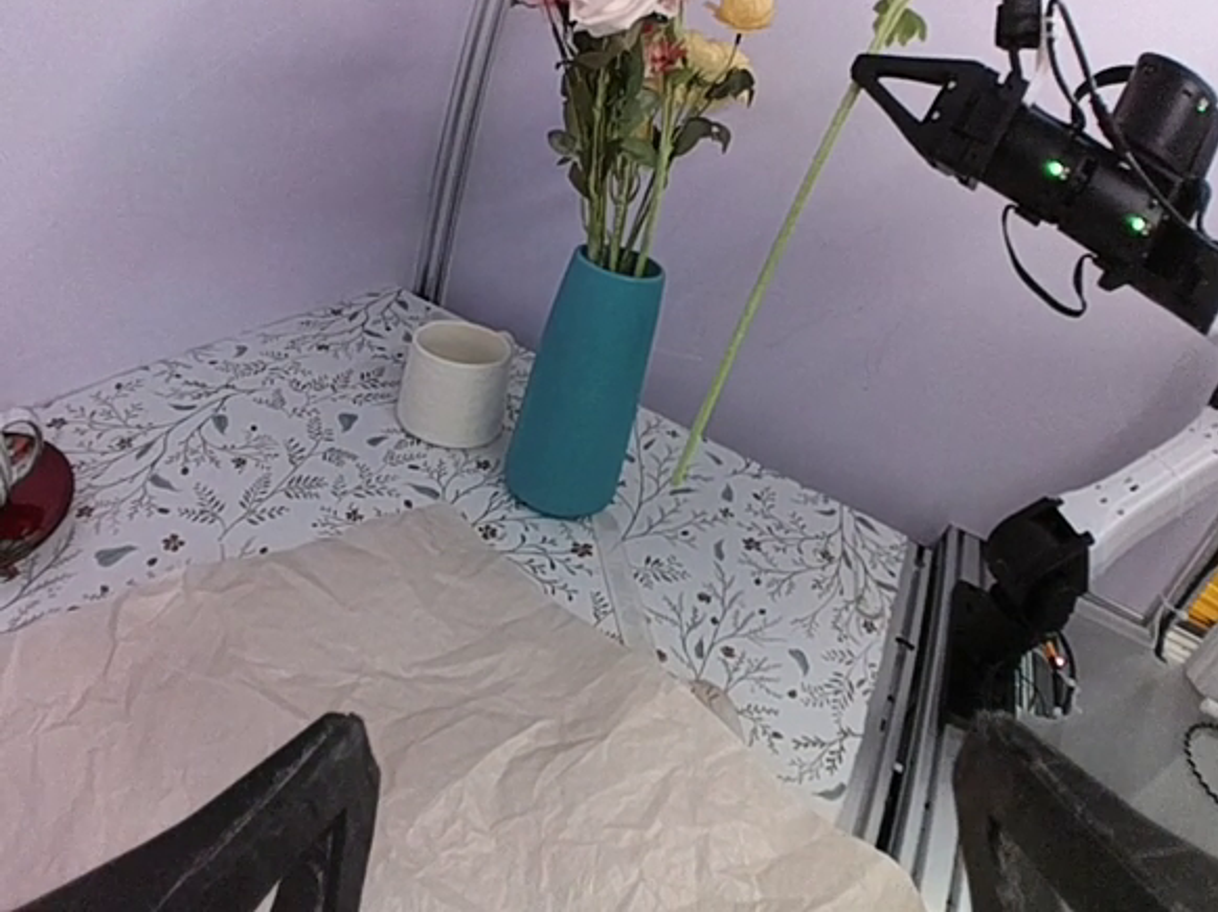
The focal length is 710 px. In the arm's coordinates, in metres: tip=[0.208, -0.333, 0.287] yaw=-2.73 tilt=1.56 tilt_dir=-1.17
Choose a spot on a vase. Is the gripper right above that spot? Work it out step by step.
Vase: pixel (582, 394)
Going straight down, the gripper lands: below the image
Offset right in the image ≈ -0.015 m
Offset up in the image ≈ 0.416 m
Image right, in the arm's axes = (cos(yaw), sin(yaw)) = (cos(-2.73), sin(-2.73)) = (-0.916, -0.400)
Image up, in the arm's axes = (-sin(yaw), cos(yaw)) = (0.400, -0.916)
Move = offset right × image right + offset up × image up = -0.015 × (-0.916, -0.400) + 0.416 × (0.400, -0.916) = (0.180, -0.375) m
Goal = tip + move = (0.208, -0.333) + (0.180, -0.375) = (0.388, -0.708) m
Distance to move = √(0.180² + (-0.375)²) = 0.416 m
Lined up (within 0.02 m)? 0.416 ≥ 0.02, so no
